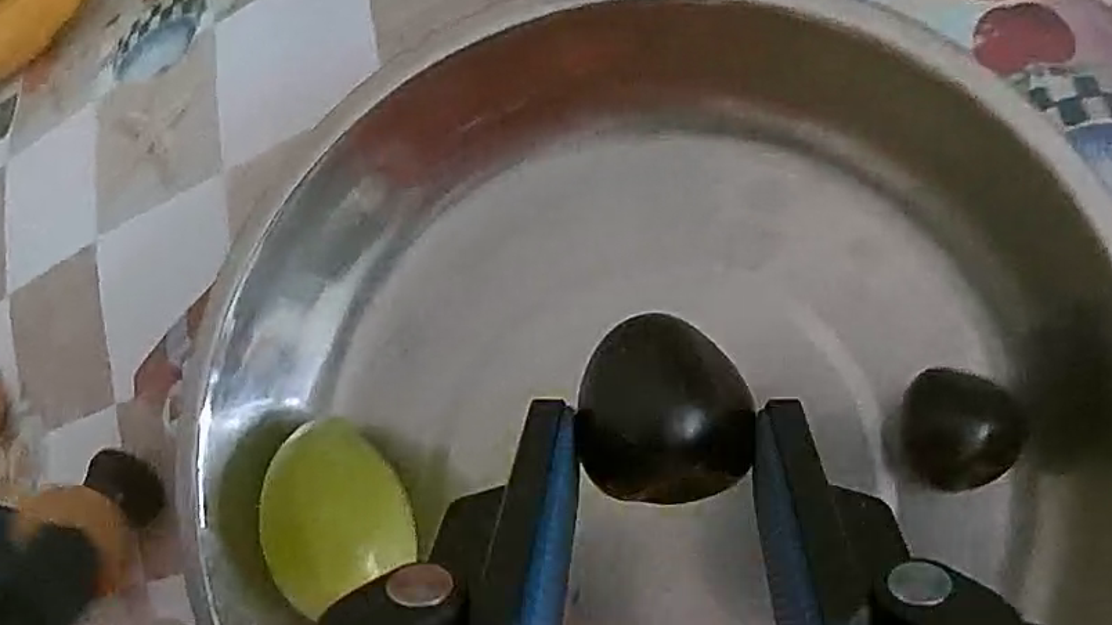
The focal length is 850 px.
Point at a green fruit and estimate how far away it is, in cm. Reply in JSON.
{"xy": [332, 502], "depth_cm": 17.5}
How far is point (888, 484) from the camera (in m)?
0.174
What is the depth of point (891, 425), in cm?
17.7
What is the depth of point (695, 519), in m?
0.183
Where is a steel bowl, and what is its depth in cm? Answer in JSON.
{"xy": [786, 172], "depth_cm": 19.7}
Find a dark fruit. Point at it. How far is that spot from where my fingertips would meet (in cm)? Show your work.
Where the fingertips would meet: pixel (663, 442), depth ≈ 12.9 cm
Dark fruit: pixel (663, 408), depth ≈ 11.2 cm
Ahead = object depth − fingertip depth = 11.2 − 12.9 = -1.7 cm
Right of the fingertips ≈ 0.0 cm
Down from the fingertips ≈ -1.0 cm
Total distance = √(ahead² + right² + down²) = √((-1.7)² + 0.0² + (-1.0)²) = 2.0 cm
